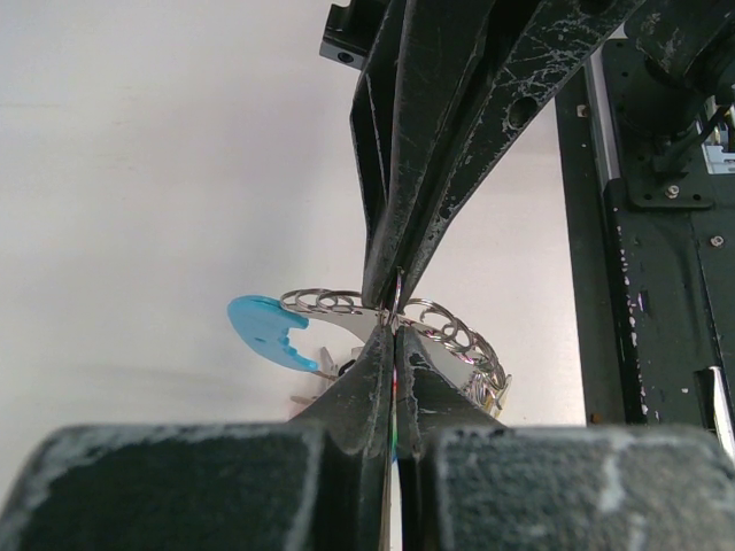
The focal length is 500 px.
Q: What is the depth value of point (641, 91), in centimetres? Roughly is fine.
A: 40cm.
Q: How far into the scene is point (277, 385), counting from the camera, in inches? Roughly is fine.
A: 15in.
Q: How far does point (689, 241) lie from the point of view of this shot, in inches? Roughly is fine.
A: 15in.
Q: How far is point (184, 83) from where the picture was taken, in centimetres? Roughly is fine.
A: 54cm.
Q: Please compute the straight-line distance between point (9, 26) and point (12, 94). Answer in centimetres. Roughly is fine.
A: 12cm.
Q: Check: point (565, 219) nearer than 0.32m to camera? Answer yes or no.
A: No.
